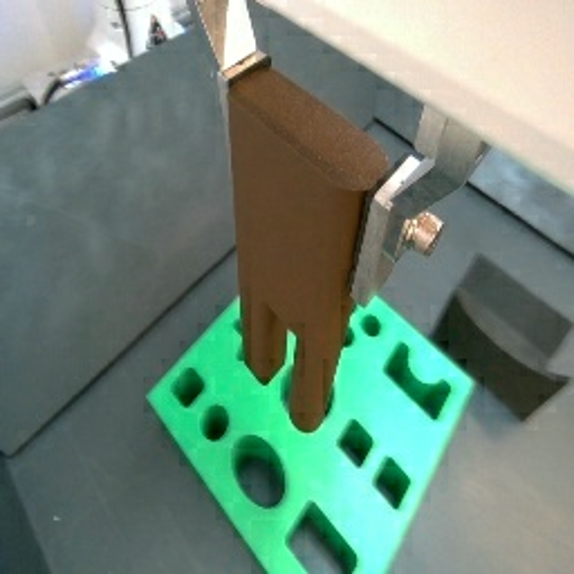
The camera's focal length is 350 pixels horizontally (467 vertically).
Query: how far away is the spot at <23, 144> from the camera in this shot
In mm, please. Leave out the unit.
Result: 349
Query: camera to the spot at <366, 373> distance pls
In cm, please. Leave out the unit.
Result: 35.7
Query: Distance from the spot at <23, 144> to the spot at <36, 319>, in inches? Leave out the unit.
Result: 5.3
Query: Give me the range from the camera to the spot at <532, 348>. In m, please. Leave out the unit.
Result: 0.414
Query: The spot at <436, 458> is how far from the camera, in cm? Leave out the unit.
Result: 32.0
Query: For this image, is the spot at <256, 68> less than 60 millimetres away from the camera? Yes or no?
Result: No.
